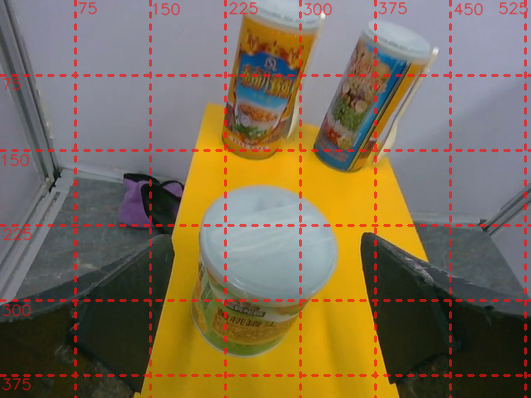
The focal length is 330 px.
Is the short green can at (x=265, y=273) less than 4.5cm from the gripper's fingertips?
Yes
